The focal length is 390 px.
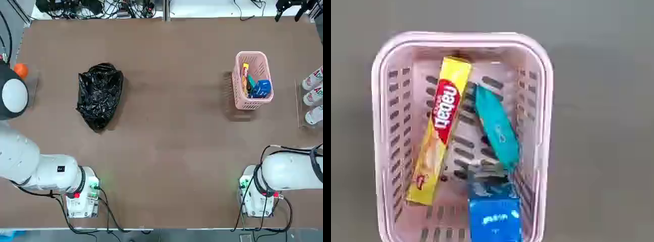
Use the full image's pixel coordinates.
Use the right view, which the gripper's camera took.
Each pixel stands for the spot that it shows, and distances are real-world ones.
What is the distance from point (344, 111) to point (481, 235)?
294mm

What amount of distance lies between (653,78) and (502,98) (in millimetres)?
224

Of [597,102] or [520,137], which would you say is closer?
[520,137]

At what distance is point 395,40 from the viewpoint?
416mm

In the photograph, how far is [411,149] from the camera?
1.875 ft

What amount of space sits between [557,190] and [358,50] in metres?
0.37

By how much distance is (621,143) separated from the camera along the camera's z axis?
60.6cm

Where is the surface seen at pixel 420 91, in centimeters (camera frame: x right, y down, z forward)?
(-10.9, -4.5, 57.6)

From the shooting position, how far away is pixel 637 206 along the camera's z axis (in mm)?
626

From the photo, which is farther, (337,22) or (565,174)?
(565,174)

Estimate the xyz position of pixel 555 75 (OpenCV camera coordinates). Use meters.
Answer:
(0.092, -0.067, 0.582)

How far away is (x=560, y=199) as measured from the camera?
2.028 ft

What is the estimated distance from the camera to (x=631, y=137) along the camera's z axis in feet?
1.98

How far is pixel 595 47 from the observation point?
22.76 inches

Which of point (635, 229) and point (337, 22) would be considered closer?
point (337, 22)

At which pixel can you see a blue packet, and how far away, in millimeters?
[495,218], 429 millimeters

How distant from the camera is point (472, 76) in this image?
577 millimetres

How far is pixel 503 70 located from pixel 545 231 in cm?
26.9
